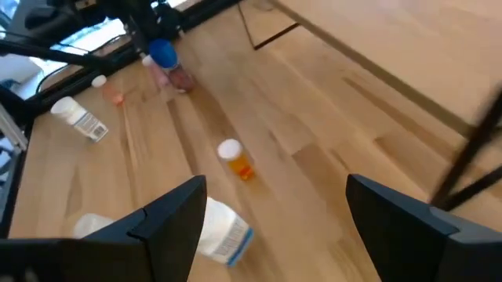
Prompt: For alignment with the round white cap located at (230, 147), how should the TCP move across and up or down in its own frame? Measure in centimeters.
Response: left 4.0 centimetres, down 5.5 centimetres

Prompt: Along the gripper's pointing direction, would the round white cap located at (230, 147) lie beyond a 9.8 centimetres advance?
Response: yes

